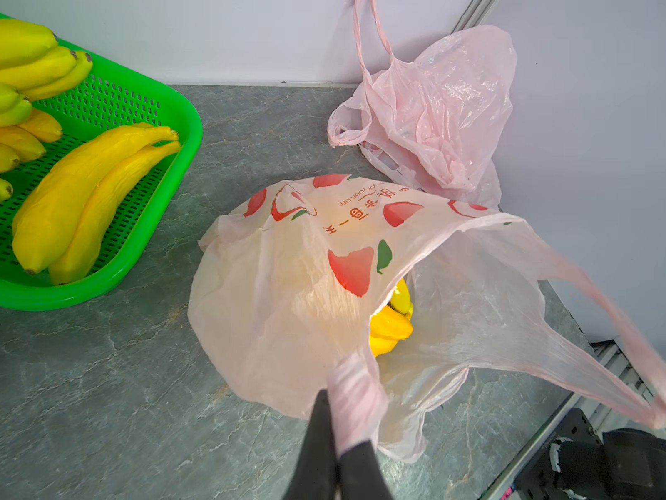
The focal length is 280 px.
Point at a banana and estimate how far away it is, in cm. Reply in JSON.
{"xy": [48, 214], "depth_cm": 25.3}
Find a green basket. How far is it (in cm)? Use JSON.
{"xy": [96, 108], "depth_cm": 35.7}
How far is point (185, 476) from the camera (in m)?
0.276
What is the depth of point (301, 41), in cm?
54.1
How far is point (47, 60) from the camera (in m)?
0.276
